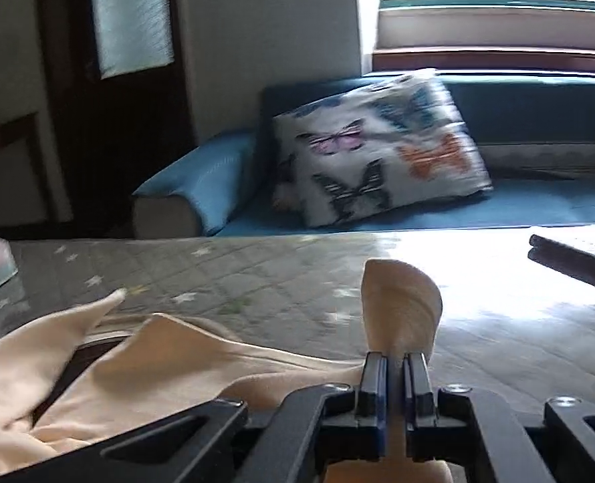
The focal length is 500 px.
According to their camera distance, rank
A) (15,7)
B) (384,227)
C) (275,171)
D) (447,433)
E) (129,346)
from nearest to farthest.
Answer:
1. (447,433)
2. (129,346)
3. (384,227)
4. (275,171)
5. (15,7)

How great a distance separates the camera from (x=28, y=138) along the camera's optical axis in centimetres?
232.8

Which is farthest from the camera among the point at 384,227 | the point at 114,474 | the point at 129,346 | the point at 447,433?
the point at 384,227

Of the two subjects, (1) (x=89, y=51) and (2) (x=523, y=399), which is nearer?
(2) (x=523, y=399)

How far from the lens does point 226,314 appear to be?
480 millimetres

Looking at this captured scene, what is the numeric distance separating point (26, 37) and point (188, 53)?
0.996m

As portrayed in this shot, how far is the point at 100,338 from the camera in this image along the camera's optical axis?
46.9 centimetres

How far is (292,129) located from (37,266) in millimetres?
1134

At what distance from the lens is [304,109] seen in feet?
5.554

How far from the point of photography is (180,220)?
1.379 m

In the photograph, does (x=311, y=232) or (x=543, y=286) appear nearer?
(x=543, y=286)

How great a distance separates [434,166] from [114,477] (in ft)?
4.967

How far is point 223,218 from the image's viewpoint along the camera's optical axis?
4.965 ft

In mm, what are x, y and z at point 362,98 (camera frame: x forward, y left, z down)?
(1648, -211, -491)

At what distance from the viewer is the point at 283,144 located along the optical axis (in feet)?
5.483

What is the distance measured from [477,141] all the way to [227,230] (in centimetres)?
95.2

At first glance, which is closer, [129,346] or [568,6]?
[129,346]

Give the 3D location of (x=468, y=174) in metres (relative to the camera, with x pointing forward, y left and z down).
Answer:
(1.498, -0.537, -0.214)

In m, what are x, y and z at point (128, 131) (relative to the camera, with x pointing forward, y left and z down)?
(2.424, 0.885, -0.553)

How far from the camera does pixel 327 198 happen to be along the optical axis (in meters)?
1.490

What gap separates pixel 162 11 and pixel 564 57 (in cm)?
196.0

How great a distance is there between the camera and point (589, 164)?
1.603m

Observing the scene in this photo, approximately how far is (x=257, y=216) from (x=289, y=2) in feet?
2.987
